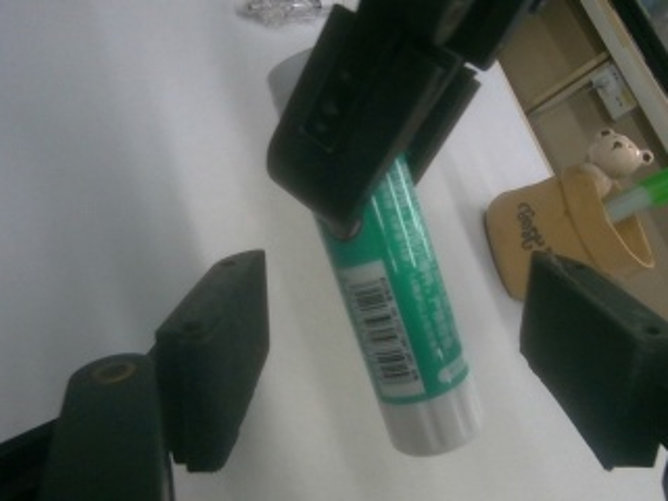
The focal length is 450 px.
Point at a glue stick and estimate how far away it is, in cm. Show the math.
Pixel: (403, 322)
Edge pixels: (353, 325), (447, 296)
Apparent span = √((447 − 353)² + (325 − 296)²) = 98 px
Real span ≈ 2.4 cm
Distance = focal length × real span ÷ apparent span = 450 × 2.4 ÷ 98 = 11.0 cm
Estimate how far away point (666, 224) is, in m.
1.360
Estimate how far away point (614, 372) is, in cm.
7.3
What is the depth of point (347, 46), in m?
0.081
